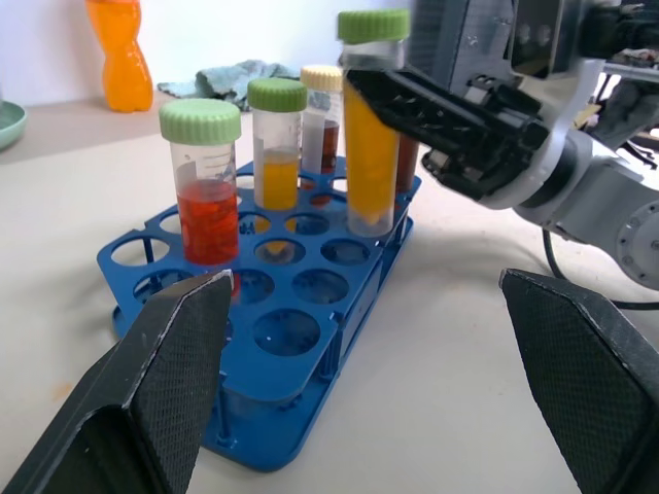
Prompt: Distance of the green-capped yellow tube located at (369,125) from the lens?
1) 29.9 inches 2) 4.2 inches 3) 15.5 inches 4) 8.1 inches
Response: 4) 8.1 inches

Prompt: ok so pixel (558,179) and pixel (186,191), which one is further away from the camera in this shot
1) pixel (186,191) 2) pixel (558,179)
Response: 2) pixel (558,179)

Prompt: Distance from camera to pixel (379,347) minus distance to pixel (136,363): what is it?
1) 9.1 inches 2) 12.7 inches 3) 6.5 inches
Response: 3) 6.5 inches

Prompt: what's the gap in depth from pixel (186,342) to pixel (510,132)
1) 4.8 inches 2) 0.6 inches 3) 1.1 inches 4) 2.3 inches
Response: 1) 4.8 inches

Prompt: Tell me the distance between the camera and pixel (65,283).
1) 19.0 inches 2) 37.9 inches 3) 9.6 inches
Response: 3) 9.6 inches

